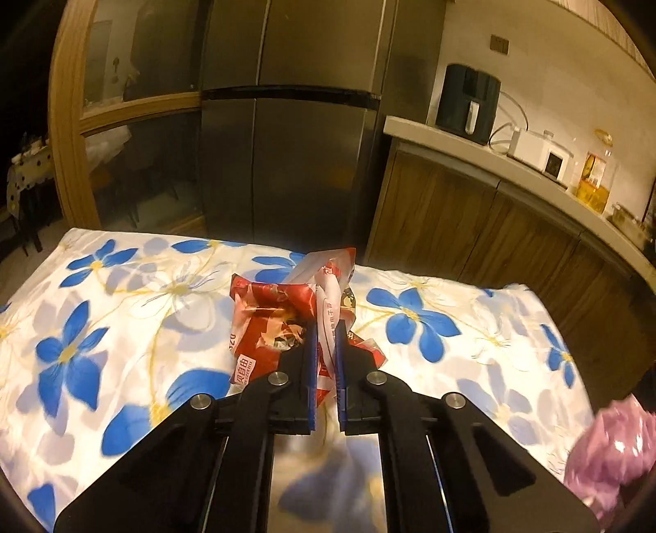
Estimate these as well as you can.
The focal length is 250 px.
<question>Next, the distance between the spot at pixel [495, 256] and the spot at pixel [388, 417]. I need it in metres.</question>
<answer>0.715 metres</answer>
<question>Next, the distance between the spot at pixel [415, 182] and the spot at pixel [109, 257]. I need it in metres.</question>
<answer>0.699 metres</answer>
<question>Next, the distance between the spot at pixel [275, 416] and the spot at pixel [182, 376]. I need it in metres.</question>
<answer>0.114 metres</answer>
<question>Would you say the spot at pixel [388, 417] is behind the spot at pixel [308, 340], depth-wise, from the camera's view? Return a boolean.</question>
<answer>false</answer>
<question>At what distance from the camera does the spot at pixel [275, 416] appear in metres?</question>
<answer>0.066 metres</answer>
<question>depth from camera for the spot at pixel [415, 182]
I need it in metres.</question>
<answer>0.645 metres</answer>
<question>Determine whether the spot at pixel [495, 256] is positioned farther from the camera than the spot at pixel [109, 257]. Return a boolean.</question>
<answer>true</answer>
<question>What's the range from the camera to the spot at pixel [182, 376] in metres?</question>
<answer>0.140 metres</answer>
